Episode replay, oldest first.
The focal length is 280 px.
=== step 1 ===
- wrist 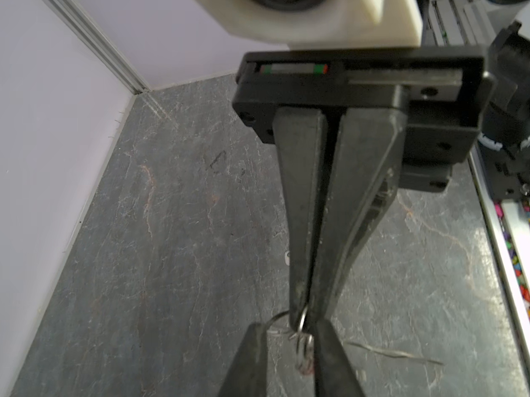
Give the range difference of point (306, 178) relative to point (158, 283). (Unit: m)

-0.375

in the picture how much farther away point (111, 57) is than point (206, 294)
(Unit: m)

0.267

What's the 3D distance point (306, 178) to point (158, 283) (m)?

0.439

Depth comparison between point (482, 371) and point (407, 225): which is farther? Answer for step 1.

point (407, 225)

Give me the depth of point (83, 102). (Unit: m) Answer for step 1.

0.667

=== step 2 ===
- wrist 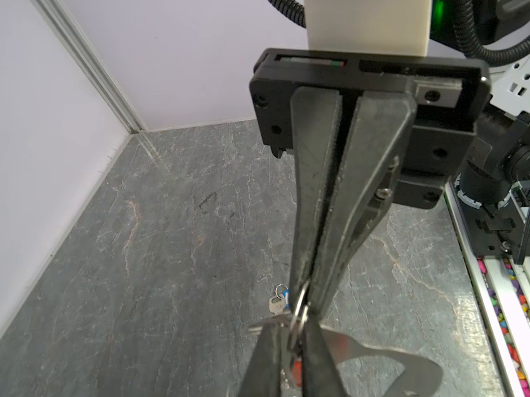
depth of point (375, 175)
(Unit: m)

0.100

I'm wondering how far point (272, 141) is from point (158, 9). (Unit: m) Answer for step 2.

0.584

